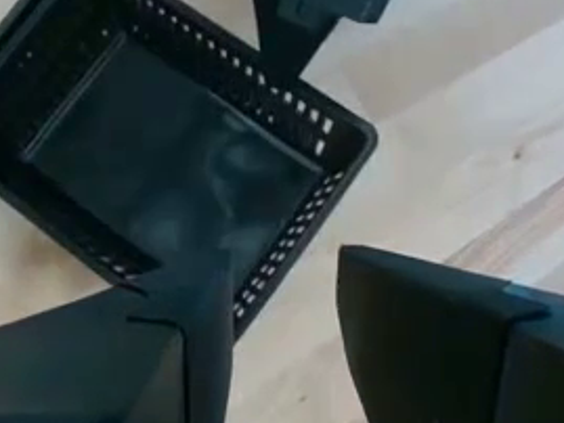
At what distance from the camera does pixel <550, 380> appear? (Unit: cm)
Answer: Pixel <550, 380> sits about 5.8 cm away.
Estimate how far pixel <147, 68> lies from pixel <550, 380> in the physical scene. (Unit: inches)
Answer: About 12.5 in.
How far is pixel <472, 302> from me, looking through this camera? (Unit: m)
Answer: Roughly 0.070 m.
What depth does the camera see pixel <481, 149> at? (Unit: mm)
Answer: Roughly 441 mm from the viewpoint.
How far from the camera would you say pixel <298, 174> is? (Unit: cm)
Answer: 36.8 cm or so.
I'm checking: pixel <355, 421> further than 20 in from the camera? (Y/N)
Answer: N
